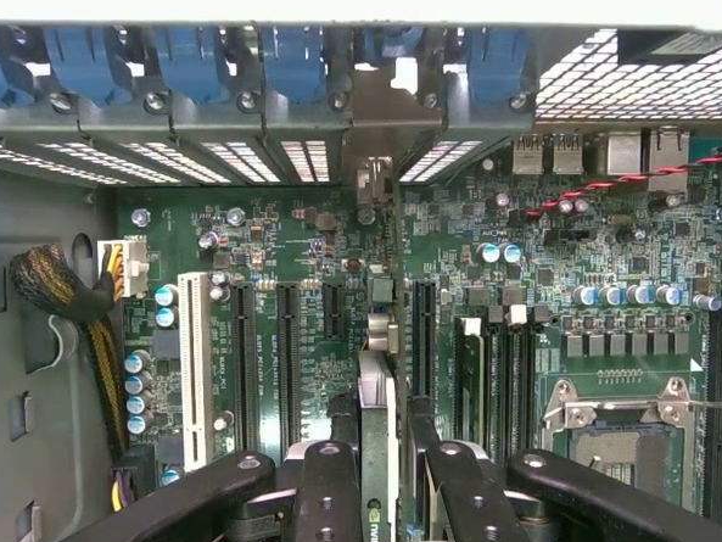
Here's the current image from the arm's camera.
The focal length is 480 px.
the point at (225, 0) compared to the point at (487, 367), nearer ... point at (225, 0)
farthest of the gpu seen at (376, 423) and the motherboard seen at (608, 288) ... motherboard
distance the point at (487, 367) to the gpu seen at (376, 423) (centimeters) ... 10.0
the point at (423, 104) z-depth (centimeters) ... 10.9
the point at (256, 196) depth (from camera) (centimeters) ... 21.6
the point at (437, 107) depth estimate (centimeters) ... 11.0
